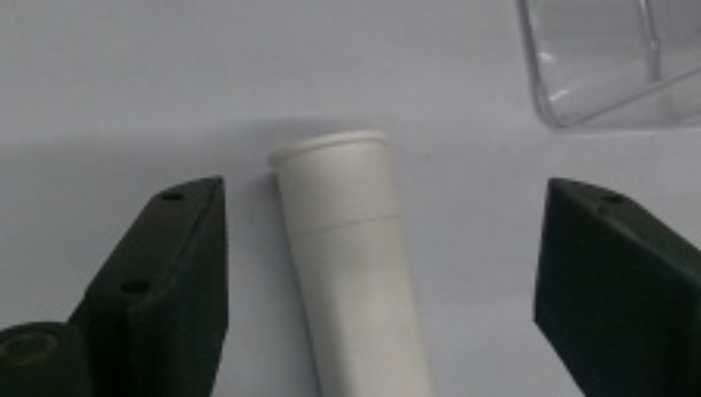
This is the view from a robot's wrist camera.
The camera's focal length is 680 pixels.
quick q: the point at x=658, y=151 farther from cam than the tube at x=373, y=354?

Yes.

How distant is the point at x=411, y=35 from the tube at x=373, y=354? Reply in plain English.

In the real scene, the tube at x=373, y=354 and the point at x=411, y=35 are separated by 8.5 cm, point to point.

Q: distance between the point at x=95, y=267 and the point at x=658, y=151? Reply in plain English.

The 3D distance between the point at x=95, y=267 and the point at x=658, y=151 comes to 15.4 cm.

Is it the case that the point at x=320, y=357 lies farther from the camera than the point at x=161, y=317?

Yes.

Give the 3D distance separating the point at x=618, y=179 and the point at x=161, y=317. Reply in plain English.

The point at x=618, y=179 and the point at x=161, y=317 are 15.2 cm apart.

Is the point at x=411, y=35 more in the foreground than the point at x=95, y=254?

No.

